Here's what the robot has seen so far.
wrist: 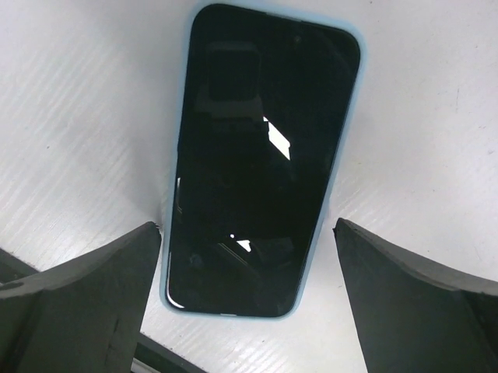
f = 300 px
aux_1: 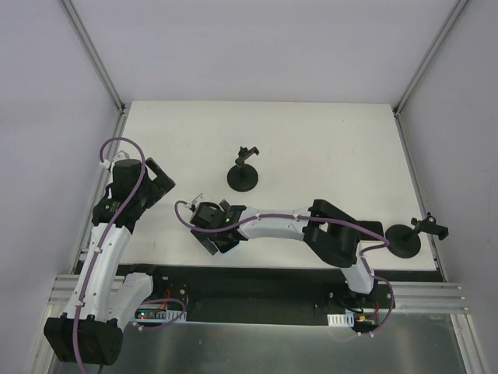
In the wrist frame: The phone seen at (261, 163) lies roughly 32 mm from the fingertips.
